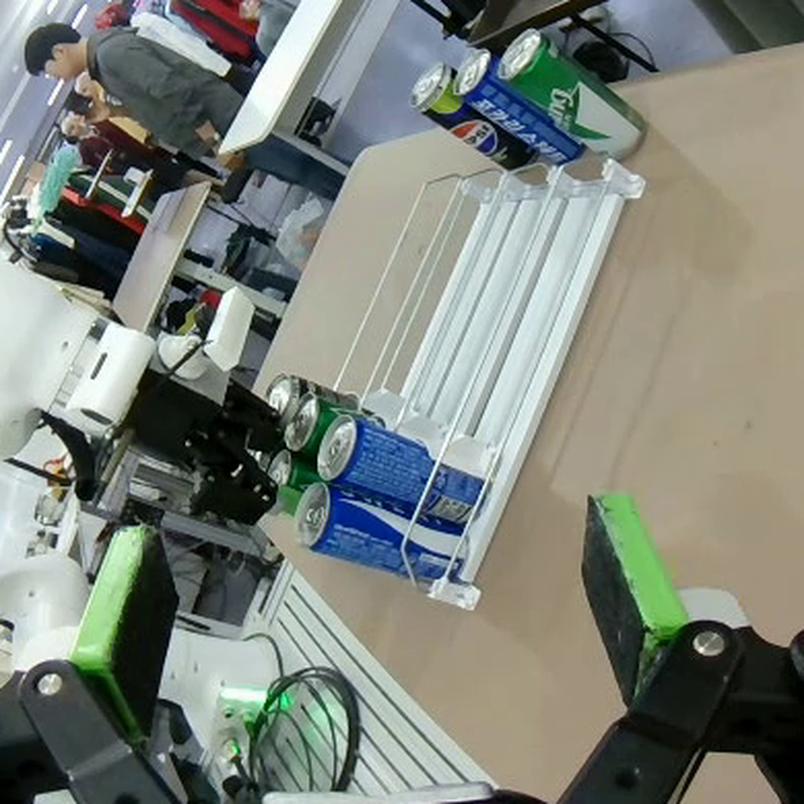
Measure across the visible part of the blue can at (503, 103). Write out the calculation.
True span ~ 13.6 cm
Endpoints: (461, 61), (562, 162)
Span in the image = sqrt((562 - 461)**2 + (162 - 61)**2) = 143 px
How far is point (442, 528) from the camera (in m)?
0.578
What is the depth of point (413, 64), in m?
3.611
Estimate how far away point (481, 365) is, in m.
0.677
